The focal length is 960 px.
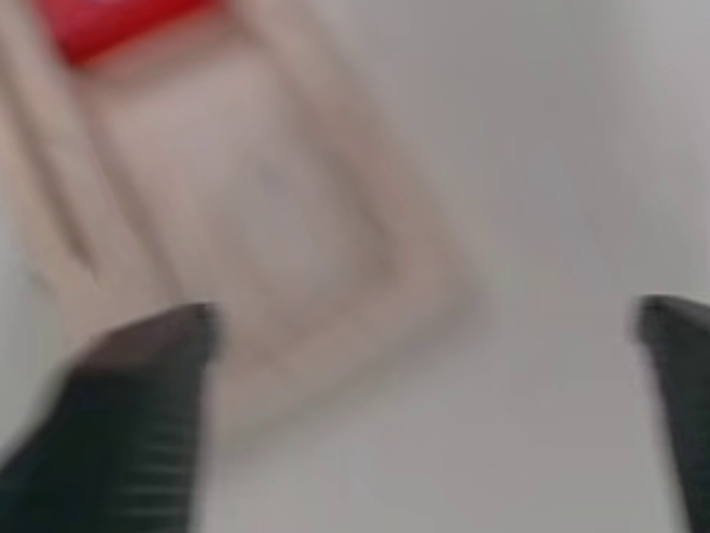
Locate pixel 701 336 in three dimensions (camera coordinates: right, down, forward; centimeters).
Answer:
(3.2, 0.7, 8.8)

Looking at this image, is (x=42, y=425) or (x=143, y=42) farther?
(x=143, y=42)

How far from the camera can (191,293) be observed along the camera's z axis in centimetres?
16.7

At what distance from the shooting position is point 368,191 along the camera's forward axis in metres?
0.170

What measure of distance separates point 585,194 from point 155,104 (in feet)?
0.269

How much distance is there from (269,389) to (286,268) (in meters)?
0.022

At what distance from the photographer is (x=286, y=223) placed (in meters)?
0.170

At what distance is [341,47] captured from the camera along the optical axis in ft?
0.592

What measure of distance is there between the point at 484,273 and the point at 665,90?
0.161 ft

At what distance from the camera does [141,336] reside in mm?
95

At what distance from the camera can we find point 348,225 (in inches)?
6.61

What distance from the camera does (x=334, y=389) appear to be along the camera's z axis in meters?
0.154

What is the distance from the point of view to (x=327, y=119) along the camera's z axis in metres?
0.176

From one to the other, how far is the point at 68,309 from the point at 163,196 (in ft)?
0.090

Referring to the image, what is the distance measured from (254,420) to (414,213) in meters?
0.045

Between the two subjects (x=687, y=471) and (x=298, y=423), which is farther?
(x=298, y=423)

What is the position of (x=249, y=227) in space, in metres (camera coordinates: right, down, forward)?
(-0.019, -0.007, 0.171)

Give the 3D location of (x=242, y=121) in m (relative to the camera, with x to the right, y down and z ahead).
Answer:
(-0.021, -0.027, 0.178)

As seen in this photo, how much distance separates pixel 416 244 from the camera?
0.164 metres

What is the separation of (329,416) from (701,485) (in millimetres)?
74

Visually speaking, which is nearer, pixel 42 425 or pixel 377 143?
pixel 42 425
